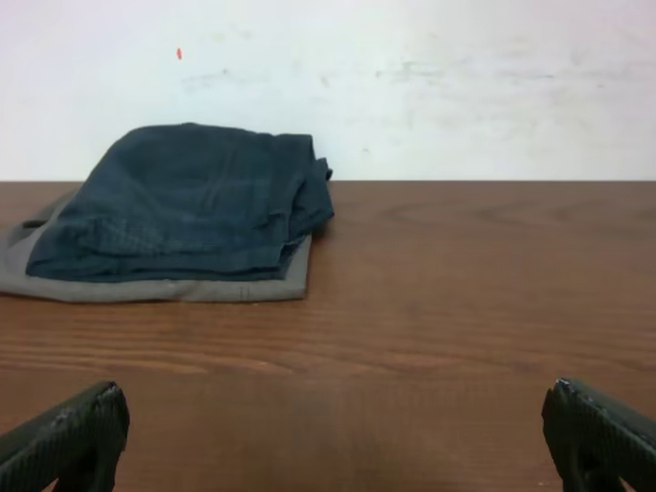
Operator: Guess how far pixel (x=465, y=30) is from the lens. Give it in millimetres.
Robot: 512
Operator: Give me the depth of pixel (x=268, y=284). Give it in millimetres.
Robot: 382
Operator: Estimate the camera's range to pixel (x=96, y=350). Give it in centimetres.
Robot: 34.5
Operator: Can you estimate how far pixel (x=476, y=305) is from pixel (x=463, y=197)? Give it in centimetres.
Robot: 22.4
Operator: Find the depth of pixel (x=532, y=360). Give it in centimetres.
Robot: 32.7
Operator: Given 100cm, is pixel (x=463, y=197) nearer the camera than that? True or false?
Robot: True
